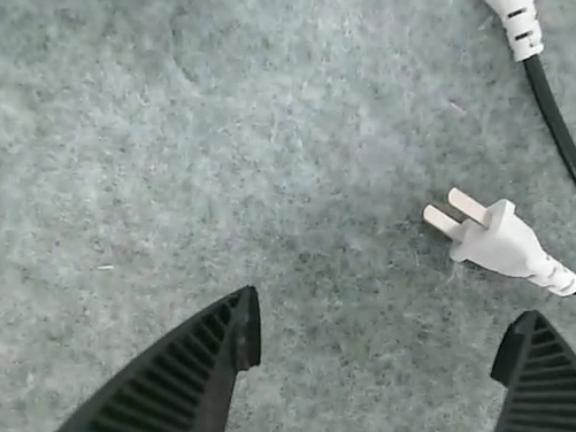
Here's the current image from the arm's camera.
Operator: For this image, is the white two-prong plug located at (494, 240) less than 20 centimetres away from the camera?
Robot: yes
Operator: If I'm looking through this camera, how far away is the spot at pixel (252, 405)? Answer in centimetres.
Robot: roughly 16.9 centimetres
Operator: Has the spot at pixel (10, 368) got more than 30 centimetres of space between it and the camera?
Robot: no
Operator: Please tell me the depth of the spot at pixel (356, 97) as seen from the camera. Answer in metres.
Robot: roughly 0.170 metres
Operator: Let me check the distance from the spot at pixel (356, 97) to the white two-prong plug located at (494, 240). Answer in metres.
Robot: roughly 0.062 metres
